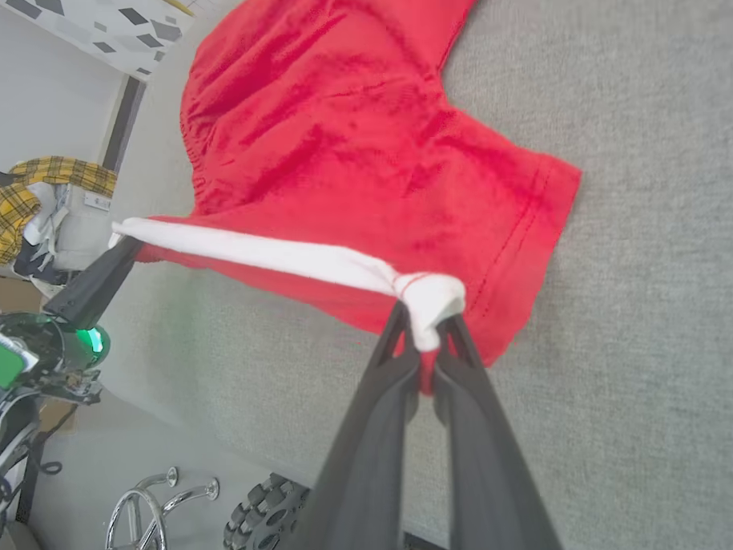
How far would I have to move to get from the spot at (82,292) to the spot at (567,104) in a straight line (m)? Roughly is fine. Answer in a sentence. Between the spot at (82,292) and the spot at (567,104), the distance is 0.32 metres.
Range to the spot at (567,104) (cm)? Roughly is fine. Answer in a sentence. The z-distance from the camera to the spot at (567,104) is 16 centimetres.
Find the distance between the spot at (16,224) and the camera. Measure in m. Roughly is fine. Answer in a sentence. The spot at (16,224) appears at a camera distance of 1.28 metres.
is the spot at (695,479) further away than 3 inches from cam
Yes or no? Yes.
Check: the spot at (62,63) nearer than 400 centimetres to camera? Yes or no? Yes.
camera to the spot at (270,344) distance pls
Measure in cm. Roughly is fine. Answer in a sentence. The camera sees the spot at (270,344) at a depth of 28 centimetres.
